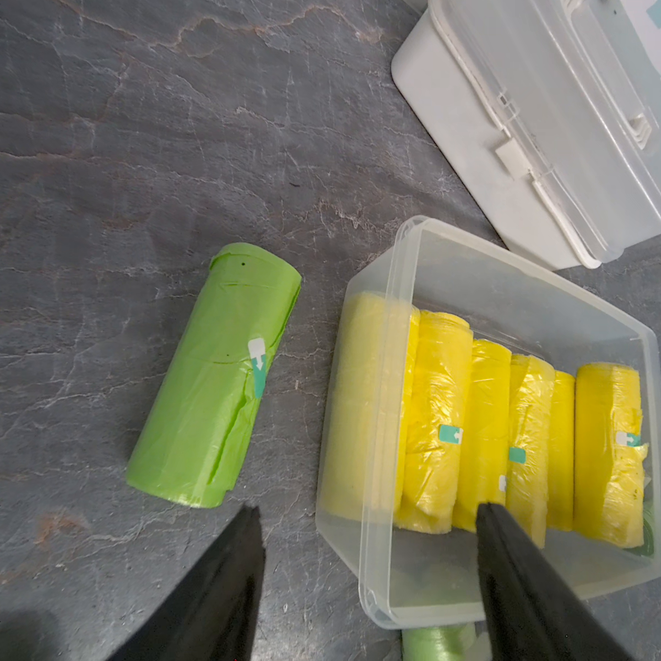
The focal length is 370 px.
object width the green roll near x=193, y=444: 4.7 centimetres
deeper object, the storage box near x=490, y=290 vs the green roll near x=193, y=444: the storage box
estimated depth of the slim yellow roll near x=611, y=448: 30.7 centimetres
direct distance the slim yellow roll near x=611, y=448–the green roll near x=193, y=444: 31.9 centimetres
